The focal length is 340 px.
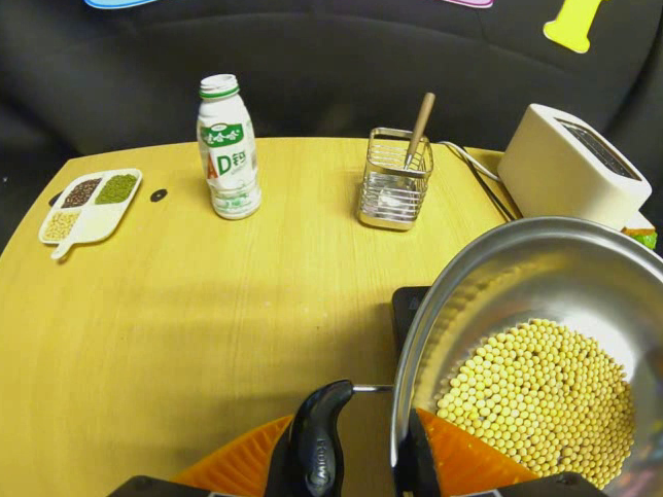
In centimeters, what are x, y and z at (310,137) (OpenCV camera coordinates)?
(-4.2, -24.0, 59.2)

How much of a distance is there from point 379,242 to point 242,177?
0.193 m

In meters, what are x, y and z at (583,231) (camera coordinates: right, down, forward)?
(0.179, -0.017, 0.185)

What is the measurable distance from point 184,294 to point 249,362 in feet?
0.394

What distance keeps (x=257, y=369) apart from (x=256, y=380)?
0.039ft

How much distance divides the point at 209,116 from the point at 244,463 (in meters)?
0.342

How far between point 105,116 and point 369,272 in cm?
61.1

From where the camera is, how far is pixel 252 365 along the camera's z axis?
294 mm

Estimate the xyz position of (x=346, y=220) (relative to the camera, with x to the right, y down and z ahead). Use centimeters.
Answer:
(2.0, -4.2, 43.8)

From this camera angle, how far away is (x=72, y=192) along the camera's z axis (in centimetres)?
43.3

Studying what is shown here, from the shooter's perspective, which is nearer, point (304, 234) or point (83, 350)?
point (83, 350)

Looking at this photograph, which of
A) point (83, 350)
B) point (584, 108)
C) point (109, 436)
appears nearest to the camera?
point (109, 436)

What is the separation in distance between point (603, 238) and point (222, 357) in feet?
1.168

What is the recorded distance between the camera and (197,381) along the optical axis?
27.7 cm

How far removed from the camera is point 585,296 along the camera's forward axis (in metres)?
0.212

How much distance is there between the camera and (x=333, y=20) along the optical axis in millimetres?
434

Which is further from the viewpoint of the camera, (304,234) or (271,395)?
(304,234)

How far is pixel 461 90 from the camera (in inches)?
22.58

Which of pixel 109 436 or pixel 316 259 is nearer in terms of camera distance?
pixel 109 436

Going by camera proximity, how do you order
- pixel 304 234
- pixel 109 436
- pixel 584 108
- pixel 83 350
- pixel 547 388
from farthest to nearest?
1. pixel 584 108
2. pixel 304 234
3. pixel 83 350
4. pixel 109 436
5. pixel 547 388

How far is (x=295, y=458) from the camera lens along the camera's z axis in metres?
0.100

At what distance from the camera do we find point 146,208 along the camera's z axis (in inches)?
17.33

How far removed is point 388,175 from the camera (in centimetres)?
37.2
